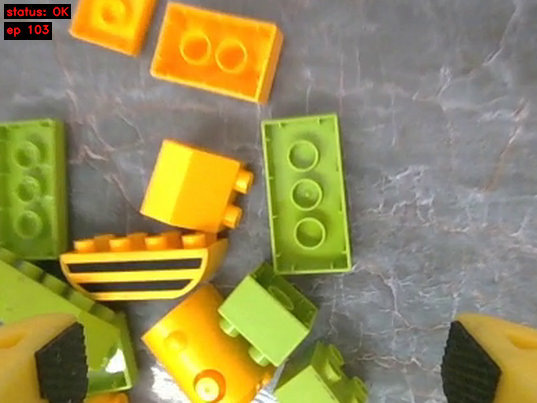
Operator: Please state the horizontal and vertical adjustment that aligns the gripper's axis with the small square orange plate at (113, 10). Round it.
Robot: The move is 0.07 meters left and 0.01 meters up.
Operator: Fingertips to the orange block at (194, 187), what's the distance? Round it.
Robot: 0.13 meters in a straight line.
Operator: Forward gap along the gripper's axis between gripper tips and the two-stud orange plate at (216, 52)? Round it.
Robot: Approx. 0.15 meters.
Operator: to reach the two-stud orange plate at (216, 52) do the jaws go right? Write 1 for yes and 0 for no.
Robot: 0
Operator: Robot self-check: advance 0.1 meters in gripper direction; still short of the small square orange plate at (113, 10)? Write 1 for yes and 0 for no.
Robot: 1
